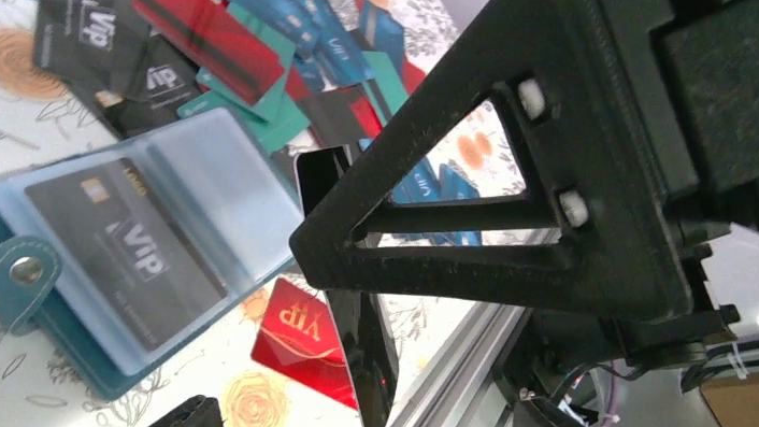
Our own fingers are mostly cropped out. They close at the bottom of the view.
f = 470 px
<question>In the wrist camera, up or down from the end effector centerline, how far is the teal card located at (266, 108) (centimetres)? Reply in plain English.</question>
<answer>Roughly 2.9 cm up.</answer>
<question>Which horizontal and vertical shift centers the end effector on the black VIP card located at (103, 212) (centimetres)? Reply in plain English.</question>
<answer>Slide 12.0 cm to the left and 0.0 cm up.</answer>
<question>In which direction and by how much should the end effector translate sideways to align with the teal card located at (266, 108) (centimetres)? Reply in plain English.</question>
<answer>Estimate: 6.9 cm to the left.</answer>
